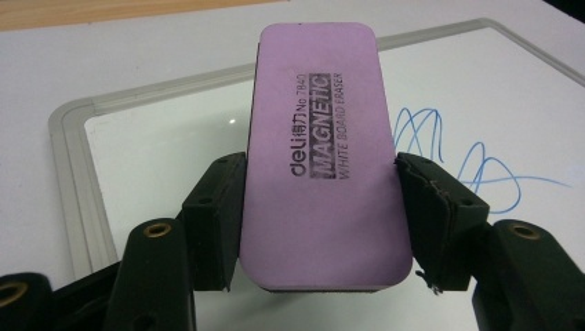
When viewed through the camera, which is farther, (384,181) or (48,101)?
(48,101)

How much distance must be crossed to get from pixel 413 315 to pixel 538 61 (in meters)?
0.325

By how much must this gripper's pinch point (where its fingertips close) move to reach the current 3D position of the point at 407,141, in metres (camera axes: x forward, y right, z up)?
(0.098, 0.072, 0.023)

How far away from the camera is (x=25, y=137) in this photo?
0.592 feet

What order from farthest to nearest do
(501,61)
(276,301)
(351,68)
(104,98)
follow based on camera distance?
(501,61) > (104,98) > (276,301) > (351,68)

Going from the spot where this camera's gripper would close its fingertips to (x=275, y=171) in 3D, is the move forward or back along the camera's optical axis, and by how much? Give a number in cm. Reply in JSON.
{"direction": "back", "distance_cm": 2.4}

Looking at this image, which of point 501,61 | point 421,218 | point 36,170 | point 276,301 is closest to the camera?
point 421,218

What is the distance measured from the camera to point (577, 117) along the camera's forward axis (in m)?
0.262

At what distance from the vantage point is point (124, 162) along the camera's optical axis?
0.168 metres

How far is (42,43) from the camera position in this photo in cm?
23.4

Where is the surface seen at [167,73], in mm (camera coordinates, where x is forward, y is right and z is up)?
(231, -96, 71)

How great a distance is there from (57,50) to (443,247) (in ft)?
0.961

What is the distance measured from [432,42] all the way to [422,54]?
32 mm

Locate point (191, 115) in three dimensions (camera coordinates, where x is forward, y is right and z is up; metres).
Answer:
(0.197, -0.066, 0.033)

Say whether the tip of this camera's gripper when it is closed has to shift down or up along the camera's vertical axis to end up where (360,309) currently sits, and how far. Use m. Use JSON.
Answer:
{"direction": "down", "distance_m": 0.062}

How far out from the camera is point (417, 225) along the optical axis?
0.081 metres

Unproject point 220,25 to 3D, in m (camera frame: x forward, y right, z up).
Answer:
(0.283, -0.068, 0.133)

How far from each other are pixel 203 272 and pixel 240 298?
0.239ft

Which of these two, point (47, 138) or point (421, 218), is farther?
point (47, 138)

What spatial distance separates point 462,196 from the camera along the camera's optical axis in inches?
2.78

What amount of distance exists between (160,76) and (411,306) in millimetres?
226

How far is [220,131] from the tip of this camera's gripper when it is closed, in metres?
0.101

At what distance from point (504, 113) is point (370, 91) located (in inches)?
8.37

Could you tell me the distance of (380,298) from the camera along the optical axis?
14.5 cm

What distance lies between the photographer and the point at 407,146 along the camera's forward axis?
208 mm

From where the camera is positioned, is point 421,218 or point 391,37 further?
point 391,37

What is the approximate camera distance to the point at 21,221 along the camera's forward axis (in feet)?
0.495
